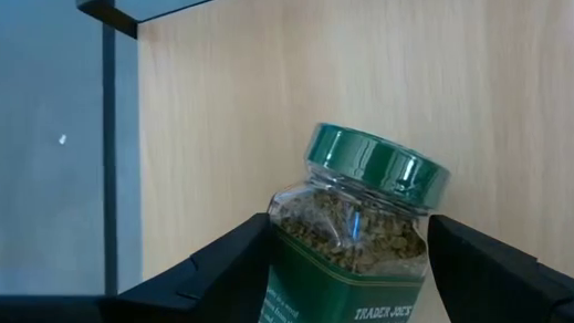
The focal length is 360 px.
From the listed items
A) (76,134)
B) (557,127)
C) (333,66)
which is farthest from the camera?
(76,134)

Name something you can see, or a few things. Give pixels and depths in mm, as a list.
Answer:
- green-lidded jar (351, 247): 84 mm

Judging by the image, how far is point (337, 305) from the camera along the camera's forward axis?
82 millimetres

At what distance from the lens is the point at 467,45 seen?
12.0 cm

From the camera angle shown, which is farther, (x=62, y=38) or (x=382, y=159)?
(x=62, y=38)

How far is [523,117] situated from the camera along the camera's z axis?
0.112m

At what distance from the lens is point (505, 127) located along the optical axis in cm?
11.4

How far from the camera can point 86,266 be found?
137.5 centimetres

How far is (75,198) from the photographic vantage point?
1.415 meters

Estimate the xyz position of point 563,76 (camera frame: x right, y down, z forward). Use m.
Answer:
(0.088, -0.027, 0.108)

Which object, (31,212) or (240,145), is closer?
(240,145)

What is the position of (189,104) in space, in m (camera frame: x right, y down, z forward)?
(-0.043, -0.025, 0.163)

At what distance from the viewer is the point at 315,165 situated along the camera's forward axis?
9.4cm

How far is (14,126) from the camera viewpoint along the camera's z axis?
5.115 feet

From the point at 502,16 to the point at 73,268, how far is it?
1.620m

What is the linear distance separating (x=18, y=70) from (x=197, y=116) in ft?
5.887

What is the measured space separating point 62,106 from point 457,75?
1644 millimetres

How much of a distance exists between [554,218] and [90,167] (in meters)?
1.526
